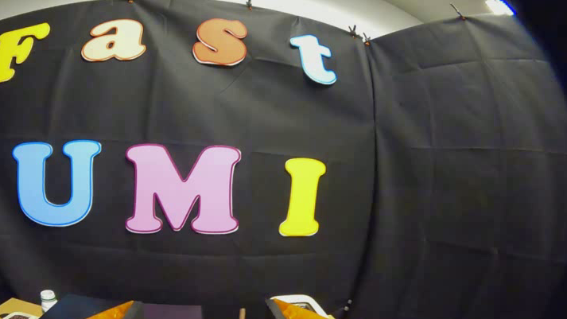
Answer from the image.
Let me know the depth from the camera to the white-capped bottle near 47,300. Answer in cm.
about 37.2 cm
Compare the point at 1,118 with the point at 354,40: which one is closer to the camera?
the point at 1,118
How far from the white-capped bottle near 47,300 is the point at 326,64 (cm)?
about 136.0 cm
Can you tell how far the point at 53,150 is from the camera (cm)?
about 54.6 cm
